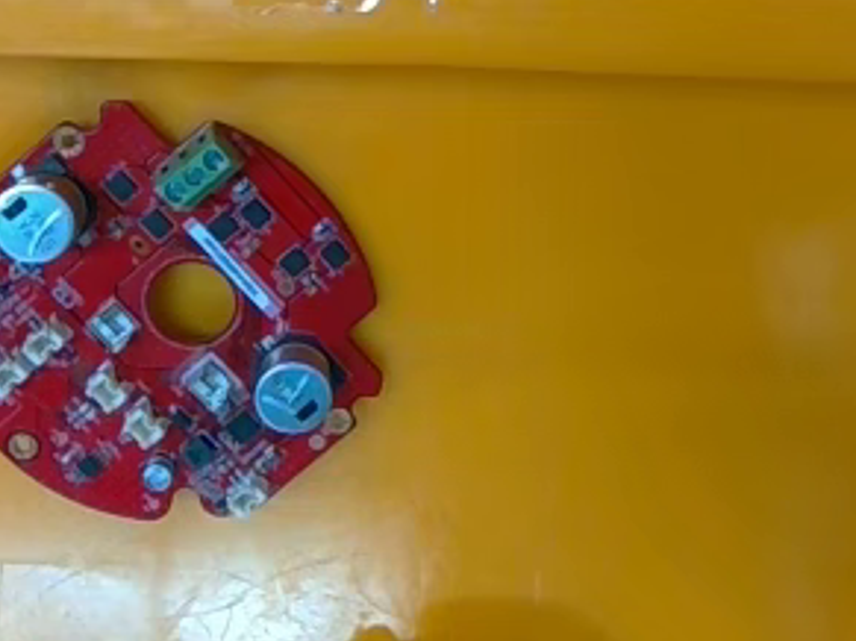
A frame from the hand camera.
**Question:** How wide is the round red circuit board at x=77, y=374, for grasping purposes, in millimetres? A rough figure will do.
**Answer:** 91

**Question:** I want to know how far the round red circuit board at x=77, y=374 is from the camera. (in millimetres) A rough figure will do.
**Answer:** 252

